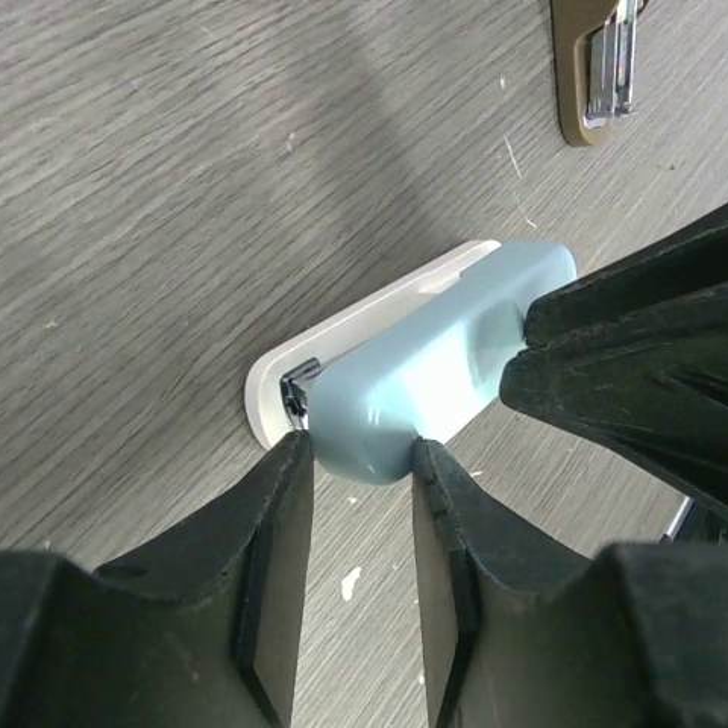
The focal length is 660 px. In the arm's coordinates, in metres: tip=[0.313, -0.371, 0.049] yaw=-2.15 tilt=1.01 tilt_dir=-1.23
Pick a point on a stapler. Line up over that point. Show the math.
Stapler: pixel (434, 358)
Going straight down, the gripper lands at: (358, 446)
Error right in the image ≈ 0.017 m
Error up in the image ≈ 0.020 m
Image right, in the arm's axes = (cos(yaw), sin(yaw)) = (cos(-2.15), sin(-2.15)) = (-0.547, -0.837)
Image up, in the arm's axes = (-sin(yaw), cos(yaw)) = (0.837, -0.547)
Move = error right × image right + error up × image up = 0.017 × (-0.547, -0.837) + 0.020 × (0.837, -0.547) = (0.007, -0.025) m
Goal = tip + move = (0.313, -0.371) + (0.007, -0.025) = (0.320, -0.396) m
Length of the move = √(0.007² + (-0.025)²) = 0.026 m
Lined up already (within 0.02 m)? 0.026 ≥ 0.02, so no
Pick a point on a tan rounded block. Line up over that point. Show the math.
Tan rounded block: pixel (599, 67)
Going straight down, the gripper lands at: (358, 446)
Error right in the image ≈ 0.131 m
Error up in the image ≈ 0.113 m
Image right, in the arm's axes = (cos(yaw), sin(yaw)) = (cos(-2.15), sin(-2.15)) = (-0.547, -0.837)
Image up, in the arm's axes = (-sin(yaw), cos(yaw)) = (0.837, -0.547)
Move = error right × image right + error up × image up = 0.131 × (-0.547, -0.837) + 0.113 × (0.837, -0.547) = (0.023, -0.171) m
Goal = tip + move = (0.313, -0.371) + (0.023, -0.171) = (0.336, -0.542) m
Length of the move = √(0.023² + (-0.171)²) = 0.173 m
Lined up already (within 0.02 m)? 0.173 ≥ 0.02, so no
